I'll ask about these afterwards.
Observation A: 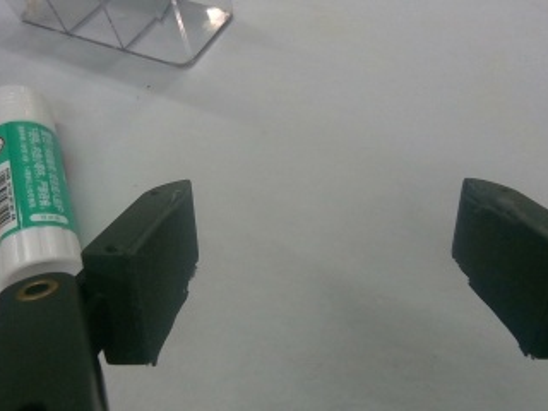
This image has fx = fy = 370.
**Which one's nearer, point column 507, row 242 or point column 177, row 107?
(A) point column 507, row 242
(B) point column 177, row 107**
(A) point column 507, row 242

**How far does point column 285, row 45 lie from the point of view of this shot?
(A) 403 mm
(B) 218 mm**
(B) 218 mm

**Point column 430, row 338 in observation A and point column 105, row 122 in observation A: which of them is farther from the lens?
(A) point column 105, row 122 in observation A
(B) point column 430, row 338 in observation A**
(A) point column 105, row 122 in observation A

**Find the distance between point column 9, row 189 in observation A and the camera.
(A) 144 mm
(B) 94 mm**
(A) 144 mm

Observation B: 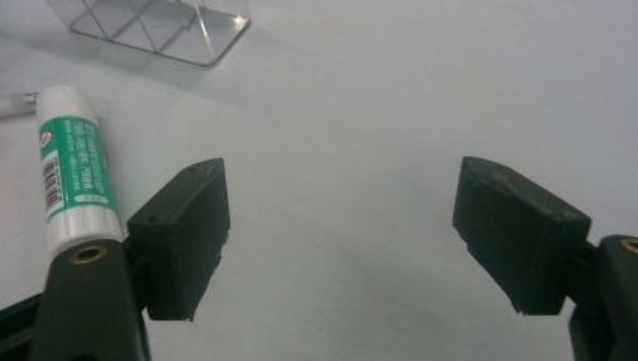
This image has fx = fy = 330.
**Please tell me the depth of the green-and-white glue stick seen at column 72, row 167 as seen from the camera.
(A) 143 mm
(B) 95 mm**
(A) 143 mm

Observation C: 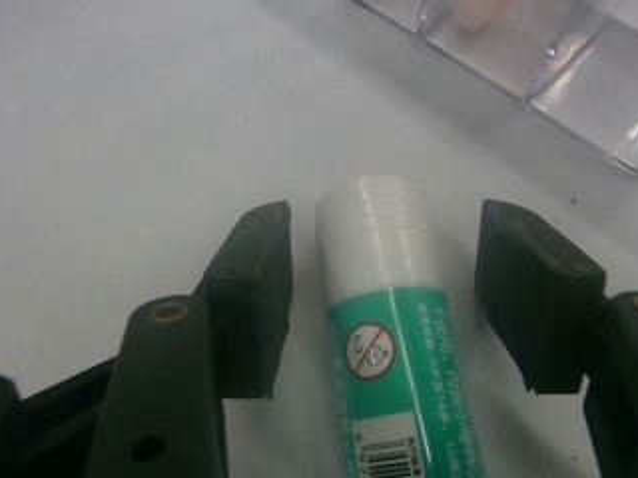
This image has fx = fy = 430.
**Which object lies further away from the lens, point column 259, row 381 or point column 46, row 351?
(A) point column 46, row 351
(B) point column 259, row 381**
(A) point column 46, row 351

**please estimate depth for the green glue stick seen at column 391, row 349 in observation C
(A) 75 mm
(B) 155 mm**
(A) 75 mm

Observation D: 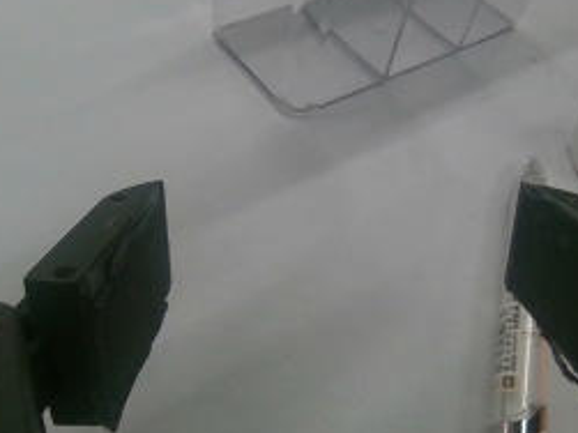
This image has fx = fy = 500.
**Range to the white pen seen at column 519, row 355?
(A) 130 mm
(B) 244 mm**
(A) 130 mm

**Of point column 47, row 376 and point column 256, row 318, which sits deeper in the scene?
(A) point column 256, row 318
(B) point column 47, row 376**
(A) point column 256, row 318

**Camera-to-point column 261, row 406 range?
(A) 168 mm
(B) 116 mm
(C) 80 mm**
(B) 116 mm

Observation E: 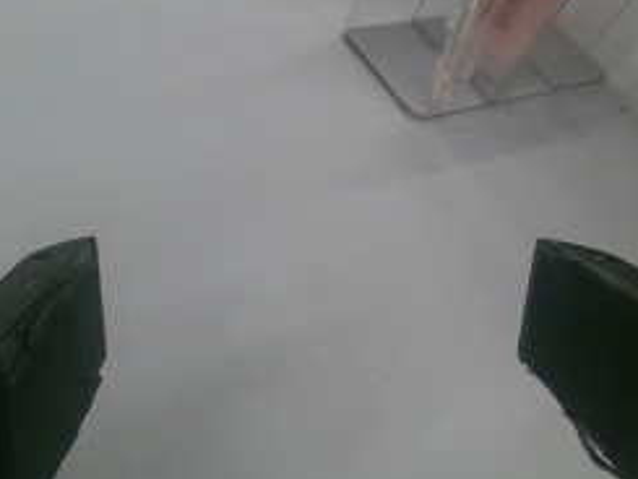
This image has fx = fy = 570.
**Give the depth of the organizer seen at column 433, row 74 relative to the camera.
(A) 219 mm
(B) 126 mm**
(A) 219 mm

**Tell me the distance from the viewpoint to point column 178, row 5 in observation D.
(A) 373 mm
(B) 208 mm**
(B) 208 mm

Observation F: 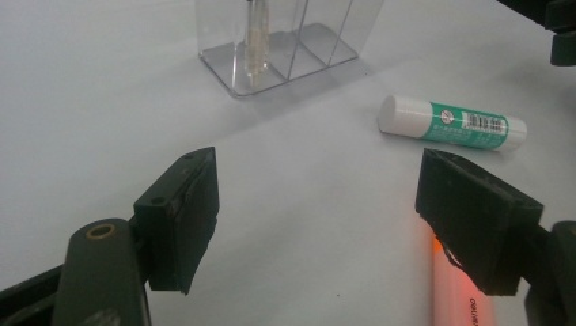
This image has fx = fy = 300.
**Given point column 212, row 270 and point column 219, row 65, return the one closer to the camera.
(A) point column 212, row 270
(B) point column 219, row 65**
(A) point column 212, row 270

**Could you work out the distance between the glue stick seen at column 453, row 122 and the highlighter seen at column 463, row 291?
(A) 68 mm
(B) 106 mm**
(B) 106 mm

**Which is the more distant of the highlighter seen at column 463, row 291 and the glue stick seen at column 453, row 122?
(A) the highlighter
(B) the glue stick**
(B) the glue stick

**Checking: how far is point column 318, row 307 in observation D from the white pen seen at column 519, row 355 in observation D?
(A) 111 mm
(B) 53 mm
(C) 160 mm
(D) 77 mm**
(B) 53 mm

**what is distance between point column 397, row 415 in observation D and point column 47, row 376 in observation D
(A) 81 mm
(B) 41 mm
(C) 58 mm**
(A) 81 mm

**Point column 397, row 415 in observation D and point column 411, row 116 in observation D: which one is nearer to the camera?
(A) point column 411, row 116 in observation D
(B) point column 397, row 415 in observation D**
(B) point column 397, row 415 in observation D

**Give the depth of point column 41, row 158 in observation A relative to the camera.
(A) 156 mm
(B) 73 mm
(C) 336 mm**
(A) 156 mm

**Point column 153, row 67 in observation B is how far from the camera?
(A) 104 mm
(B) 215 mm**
(B) 215 mm

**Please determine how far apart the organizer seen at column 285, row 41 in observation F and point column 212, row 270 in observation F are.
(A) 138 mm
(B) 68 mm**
(A) 138 mm

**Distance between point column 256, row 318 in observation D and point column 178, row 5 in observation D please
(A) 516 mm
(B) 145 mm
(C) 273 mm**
(B) 145 mm

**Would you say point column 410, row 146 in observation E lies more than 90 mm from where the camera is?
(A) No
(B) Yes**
(B) Yes

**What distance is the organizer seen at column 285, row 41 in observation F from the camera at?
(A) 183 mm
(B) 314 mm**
(A) 183 mm

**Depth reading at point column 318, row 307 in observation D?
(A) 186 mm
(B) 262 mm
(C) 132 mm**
(C) 132 mm

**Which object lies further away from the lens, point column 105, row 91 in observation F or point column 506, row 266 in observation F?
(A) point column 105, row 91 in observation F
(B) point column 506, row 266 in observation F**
(A) point column 105, row 91 in observation F

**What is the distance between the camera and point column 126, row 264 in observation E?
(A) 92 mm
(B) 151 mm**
(B) 151 mm

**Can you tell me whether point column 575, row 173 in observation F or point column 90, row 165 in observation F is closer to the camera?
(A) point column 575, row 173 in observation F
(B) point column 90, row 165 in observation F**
(B) point column 90, row 165 in observation F

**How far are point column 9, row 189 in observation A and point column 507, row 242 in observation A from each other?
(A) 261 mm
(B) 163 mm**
(B) 163 mm

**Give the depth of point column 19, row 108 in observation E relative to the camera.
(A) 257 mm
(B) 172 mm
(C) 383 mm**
(B) 172 mm

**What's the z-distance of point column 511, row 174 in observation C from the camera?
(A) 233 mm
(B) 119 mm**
(B) 119 mm

